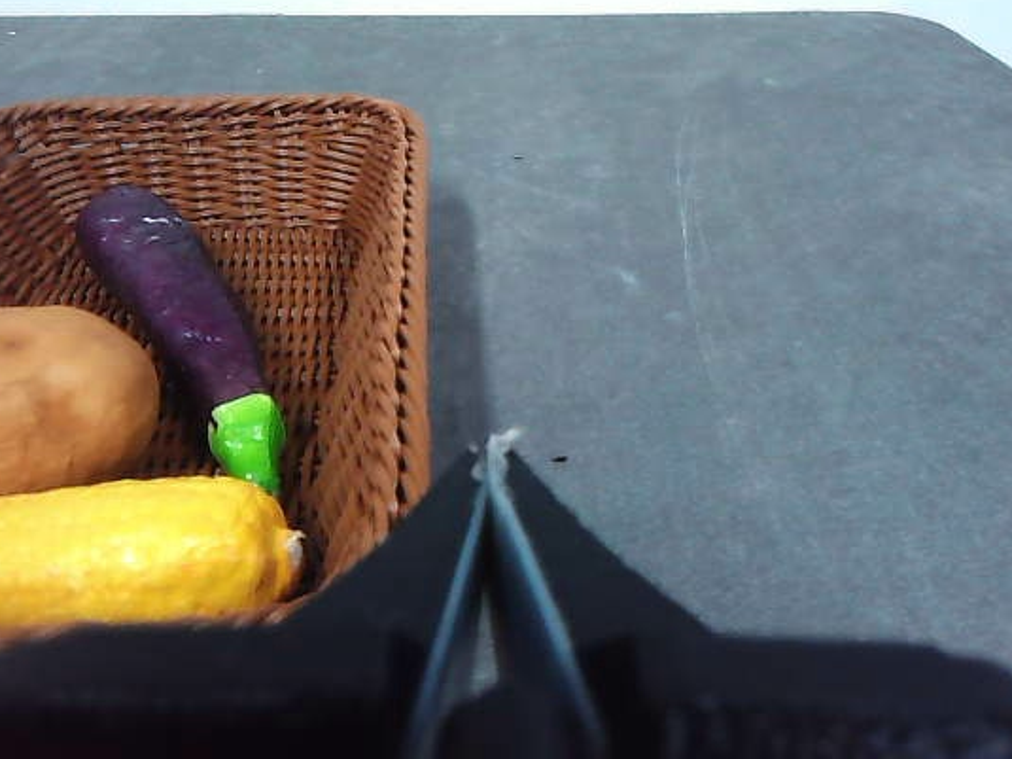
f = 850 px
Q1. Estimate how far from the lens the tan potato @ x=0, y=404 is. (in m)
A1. approximately 0.220 m

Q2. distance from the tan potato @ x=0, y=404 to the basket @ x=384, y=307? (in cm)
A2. approximately 10.3 cm

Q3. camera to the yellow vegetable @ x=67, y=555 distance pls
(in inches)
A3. approximately 7.7 in

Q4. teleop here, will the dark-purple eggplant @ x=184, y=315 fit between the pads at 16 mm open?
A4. no

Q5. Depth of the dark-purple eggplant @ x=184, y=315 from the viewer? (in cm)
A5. approximately 28.1 cm

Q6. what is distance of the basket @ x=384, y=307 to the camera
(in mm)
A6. approximately 255 mm

